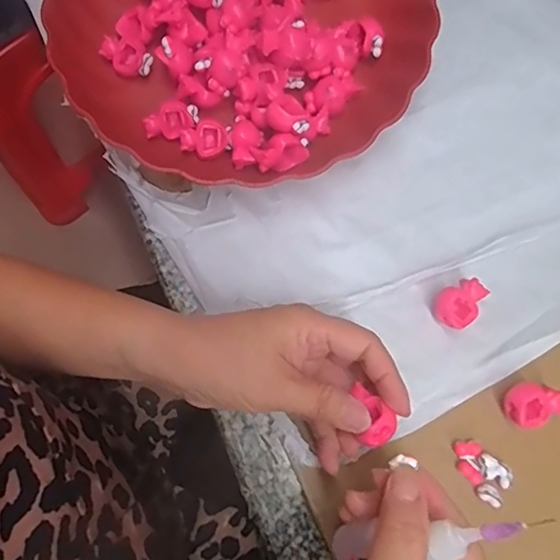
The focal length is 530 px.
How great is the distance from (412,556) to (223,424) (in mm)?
133

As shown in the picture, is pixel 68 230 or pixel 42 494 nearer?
pixel 42 494

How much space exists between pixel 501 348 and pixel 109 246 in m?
1.245

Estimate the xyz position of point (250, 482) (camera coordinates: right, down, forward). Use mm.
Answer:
(-20, 124, 341)

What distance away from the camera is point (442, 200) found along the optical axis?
0.360 meters

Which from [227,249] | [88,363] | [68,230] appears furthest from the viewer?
[68,230]

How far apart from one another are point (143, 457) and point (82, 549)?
0.187 meters

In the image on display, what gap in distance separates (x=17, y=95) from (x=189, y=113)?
47.6 cm

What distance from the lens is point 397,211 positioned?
1.169 feet

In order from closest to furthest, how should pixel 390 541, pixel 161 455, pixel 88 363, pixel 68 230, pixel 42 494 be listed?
pixel 42 494
pixel 390 541
pixel 88 363
pixel 161 455
pixel 68 230

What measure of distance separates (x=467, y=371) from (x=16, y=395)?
10.30 inches

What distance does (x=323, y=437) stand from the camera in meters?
0.309

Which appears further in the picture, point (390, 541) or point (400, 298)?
point (400, 298)

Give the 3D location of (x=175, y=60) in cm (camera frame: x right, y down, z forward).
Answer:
(-6.8, -14.2, 32.8)

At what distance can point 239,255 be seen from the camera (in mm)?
343

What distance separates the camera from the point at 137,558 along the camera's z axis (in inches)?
10.17

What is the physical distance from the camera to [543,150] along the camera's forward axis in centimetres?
37.5

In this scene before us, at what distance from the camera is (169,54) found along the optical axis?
0.325m

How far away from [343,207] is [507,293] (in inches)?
4.51

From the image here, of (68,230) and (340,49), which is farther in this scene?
(68,230)

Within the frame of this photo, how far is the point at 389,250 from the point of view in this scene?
0.352 metres

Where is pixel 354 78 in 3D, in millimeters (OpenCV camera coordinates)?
(50, -140, 366)

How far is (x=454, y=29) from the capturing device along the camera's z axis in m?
0.380
